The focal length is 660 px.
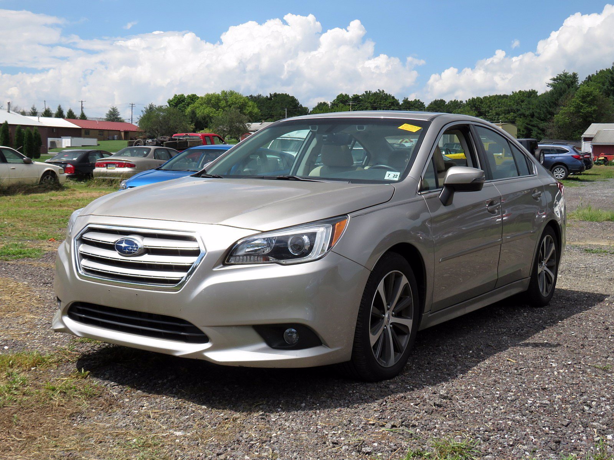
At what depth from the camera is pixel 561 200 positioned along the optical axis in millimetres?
6391

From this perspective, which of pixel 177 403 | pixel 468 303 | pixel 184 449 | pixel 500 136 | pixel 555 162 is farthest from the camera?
pixel 555 162

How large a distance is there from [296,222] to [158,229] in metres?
0.73

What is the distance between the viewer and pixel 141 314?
355 cm

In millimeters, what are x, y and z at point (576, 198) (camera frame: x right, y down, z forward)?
(9682, -1135, 23562)

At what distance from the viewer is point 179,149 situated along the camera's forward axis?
76.2ft

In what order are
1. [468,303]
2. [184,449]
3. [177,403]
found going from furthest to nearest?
[468,303]
[177,403]
[184,449]

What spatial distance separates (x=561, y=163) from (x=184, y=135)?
63.6 feet

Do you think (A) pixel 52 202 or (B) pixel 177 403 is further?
(A) pixel 52 202

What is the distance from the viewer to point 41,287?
6.38m

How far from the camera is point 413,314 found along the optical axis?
13.5ft

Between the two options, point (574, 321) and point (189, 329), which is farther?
point (574, 321)

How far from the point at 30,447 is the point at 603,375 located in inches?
131

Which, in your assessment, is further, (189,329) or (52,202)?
(52,202)

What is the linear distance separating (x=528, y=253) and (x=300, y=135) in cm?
227

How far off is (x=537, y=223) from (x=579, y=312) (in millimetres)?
941

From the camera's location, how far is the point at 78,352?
4391mm

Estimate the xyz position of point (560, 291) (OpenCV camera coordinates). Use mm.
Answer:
(2693, 658, 6980)

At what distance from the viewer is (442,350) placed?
15.2ft

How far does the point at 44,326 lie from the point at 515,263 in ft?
12.5

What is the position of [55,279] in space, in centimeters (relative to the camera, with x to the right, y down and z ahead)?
(-152, 30, 398)

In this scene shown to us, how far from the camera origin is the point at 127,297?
3475mm

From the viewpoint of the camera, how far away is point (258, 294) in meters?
3.32
